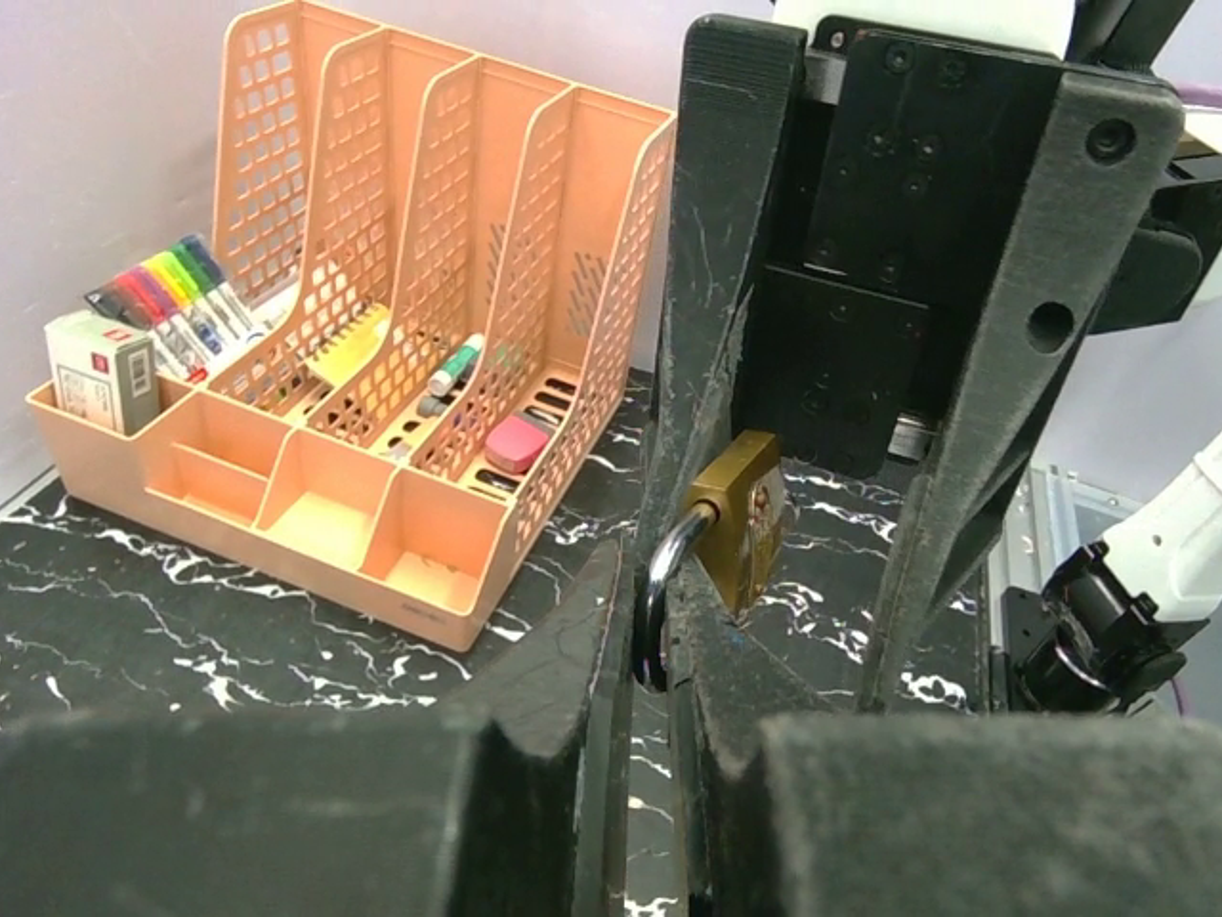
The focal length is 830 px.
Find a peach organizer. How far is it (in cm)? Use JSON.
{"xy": [442, 195], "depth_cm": 65.7}
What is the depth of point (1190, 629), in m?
0.52
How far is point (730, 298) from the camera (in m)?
0.16
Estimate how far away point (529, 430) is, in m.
0.70
